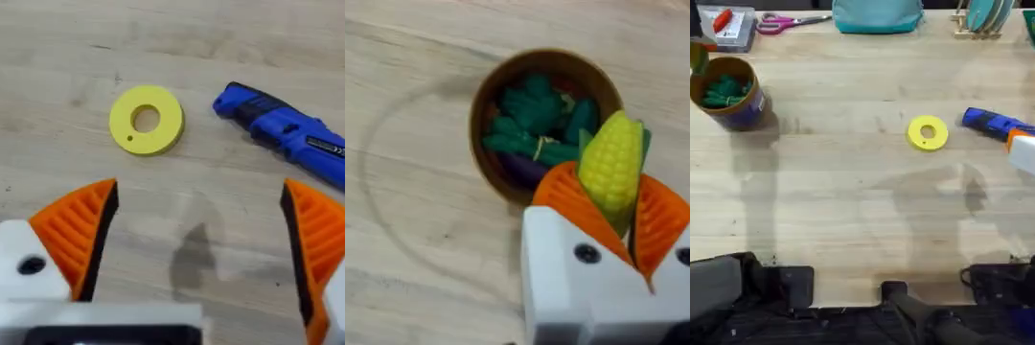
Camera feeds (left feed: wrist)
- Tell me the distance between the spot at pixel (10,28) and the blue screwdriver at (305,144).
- ~43.7 cm
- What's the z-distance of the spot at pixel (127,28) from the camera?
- ~48.0 cm
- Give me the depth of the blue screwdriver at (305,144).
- ~36.2 cm
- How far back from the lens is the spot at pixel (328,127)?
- ~40.5 cm
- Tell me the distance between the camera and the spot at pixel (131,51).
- ~47.0 cm
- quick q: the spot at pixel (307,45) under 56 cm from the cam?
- yes
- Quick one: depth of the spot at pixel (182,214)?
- ~40.6 cm
